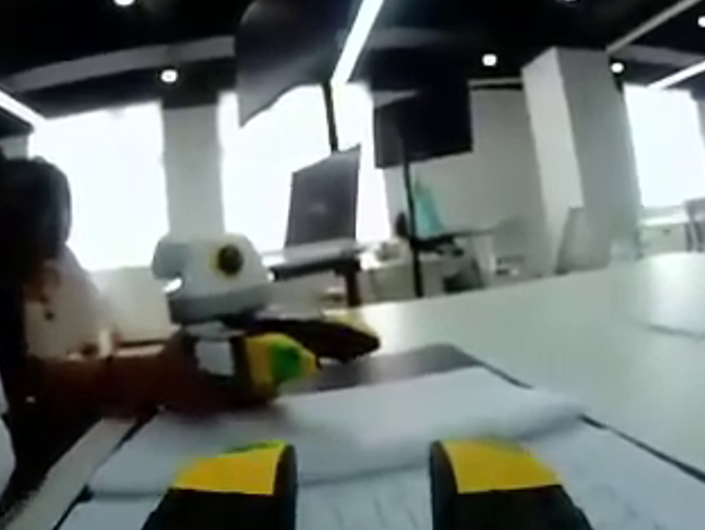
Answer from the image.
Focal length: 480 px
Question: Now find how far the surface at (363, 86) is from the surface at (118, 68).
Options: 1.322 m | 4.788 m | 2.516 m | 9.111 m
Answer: 2.516 m

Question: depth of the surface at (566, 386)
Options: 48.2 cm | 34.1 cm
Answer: 34.1 cm

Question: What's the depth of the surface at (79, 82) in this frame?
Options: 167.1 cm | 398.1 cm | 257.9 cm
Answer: 398.1 cm

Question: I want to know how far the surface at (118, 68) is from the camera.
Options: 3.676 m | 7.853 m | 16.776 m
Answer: 3.676 m

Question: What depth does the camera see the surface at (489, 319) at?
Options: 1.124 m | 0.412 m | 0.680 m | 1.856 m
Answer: 0.680 m

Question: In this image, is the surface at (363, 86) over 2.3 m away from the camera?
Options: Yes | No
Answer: Yes

